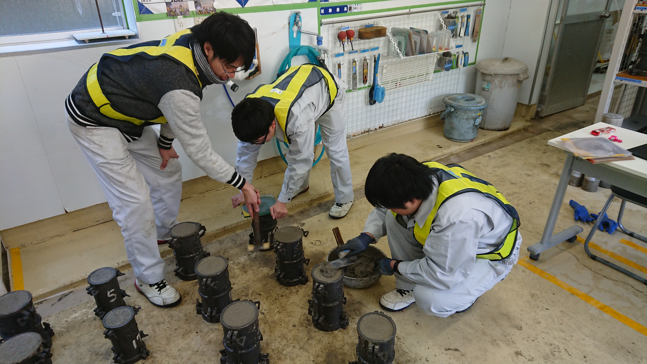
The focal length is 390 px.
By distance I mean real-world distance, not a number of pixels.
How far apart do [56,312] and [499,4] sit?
181 inches

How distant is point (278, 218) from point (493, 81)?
2.81 metres

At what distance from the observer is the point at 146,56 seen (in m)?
1.67

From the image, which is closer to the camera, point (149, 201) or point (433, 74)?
point (149, 201)

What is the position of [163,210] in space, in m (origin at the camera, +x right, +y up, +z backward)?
(-0.98, -0.18, -2.41)

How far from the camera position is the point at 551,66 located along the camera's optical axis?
13.4ft

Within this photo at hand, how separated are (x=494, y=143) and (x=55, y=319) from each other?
12.7 feet

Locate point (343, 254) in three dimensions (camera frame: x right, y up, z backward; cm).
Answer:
(10, -36, -198)

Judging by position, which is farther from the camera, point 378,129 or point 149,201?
point 378,129

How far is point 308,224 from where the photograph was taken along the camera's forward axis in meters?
2.78

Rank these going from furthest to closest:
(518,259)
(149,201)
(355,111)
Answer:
(355,111)
(518,259)
(149,201)

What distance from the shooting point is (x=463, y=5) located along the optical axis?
3.82 metres

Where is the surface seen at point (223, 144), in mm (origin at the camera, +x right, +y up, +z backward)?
(-766, 284, -3004)

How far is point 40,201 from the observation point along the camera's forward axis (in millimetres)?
2475

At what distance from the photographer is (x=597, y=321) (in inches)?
76.5

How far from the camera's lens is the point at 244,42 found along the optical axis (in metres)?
1.57

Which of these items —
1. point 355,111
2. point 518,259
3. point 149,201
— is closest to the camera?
point 149,201

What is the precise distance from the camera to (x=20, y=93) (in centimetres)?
221

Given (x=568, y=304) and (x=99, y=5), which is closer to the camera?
(x=568, y=304)

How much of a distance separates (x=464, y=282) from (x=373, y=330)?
513 mm

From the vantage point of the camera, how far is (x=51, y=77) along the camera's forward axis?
2.27m

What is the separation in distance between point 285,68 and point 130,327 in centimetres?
202

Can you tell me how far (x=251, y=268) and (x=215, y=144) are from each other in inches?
42.6
